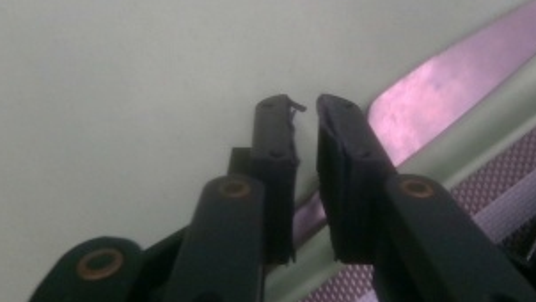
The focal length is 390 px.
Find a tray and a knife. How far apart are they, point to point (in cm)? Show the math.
Tray: at (110, 11), depth ≈ 13.2 cm
Knife: at (428, 100), depth ≈ 12.3 cm
Difference in the image plane ≈ 10.9 cm
Depth difference = 13.2 - 12.3 = 0.9 cm
Straight-line distance = √(difference in the image plane² + depth difference²) = √(10.9² + 0.9²) = 10.9 cm
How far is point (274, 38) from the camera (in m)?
0.130
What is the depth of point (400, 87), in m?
0.124
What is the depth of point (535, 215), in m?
0.122
